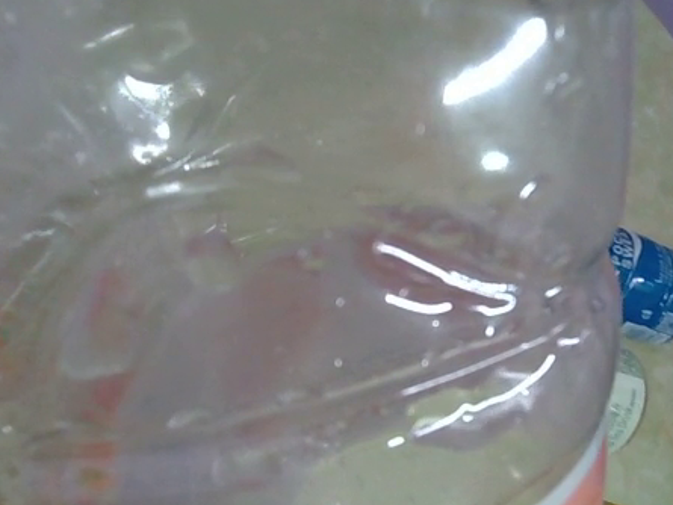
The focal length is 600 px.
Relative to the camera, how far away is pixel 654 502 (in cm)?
34.1

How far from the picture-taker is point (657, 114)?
1.571 ft

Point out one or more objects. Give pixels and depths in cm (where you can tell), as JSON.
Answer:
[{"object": "clear red-labelled plastic bottle", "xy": [341, 312]}, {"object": "blue-labelled bottle", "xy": [655, 285], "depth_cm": 32.2}]

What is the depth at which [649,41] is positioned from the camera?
20.11 inches

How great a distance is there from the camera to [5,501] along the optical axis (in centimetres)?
23.9

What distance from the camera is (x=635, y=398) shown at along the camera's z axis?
28.5cm

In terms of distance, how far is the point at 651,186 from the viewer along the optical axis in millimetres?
444

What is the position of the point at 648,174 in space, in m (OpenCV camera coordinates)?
(0.242, -0.061, 0.448)

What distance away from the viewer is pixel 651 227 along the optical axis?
42.7 cm

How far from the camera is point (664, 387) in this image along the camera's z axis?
37.6cm
